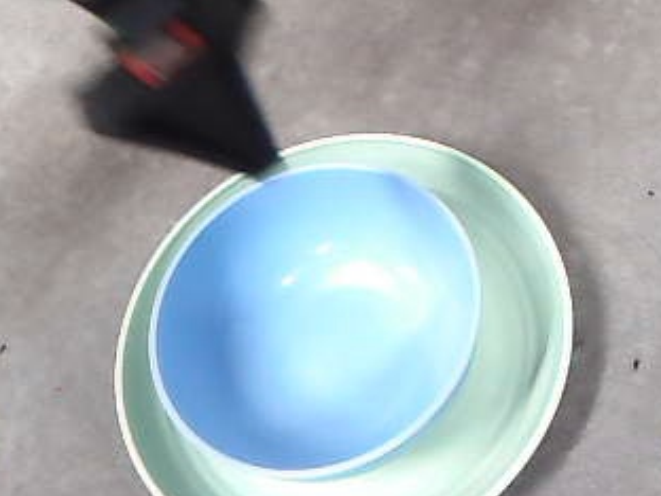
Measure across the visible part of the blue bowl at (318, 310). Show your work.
True span ~ 12.7 cm
Opposite edges: (315, 168), (315, 475)
Apparent span = 475 - 168 = 307 px
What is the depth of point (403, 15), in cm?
52.4
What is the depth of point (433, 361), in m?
0.404
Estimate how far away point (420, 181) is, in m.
0.450
